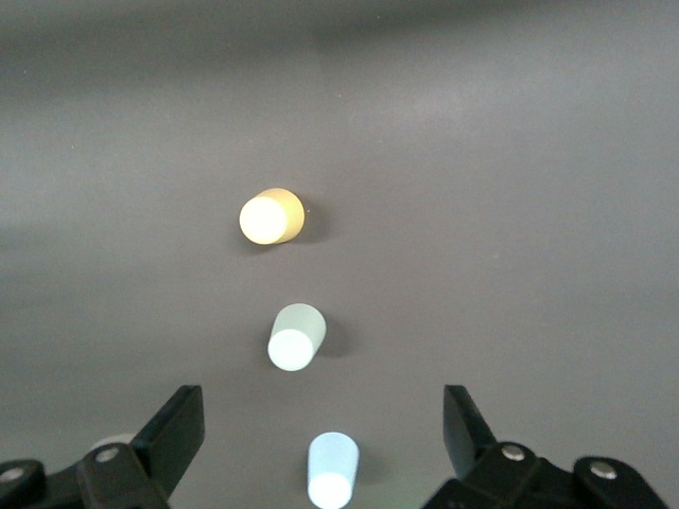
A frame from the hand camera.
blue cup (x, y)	<333, 470>
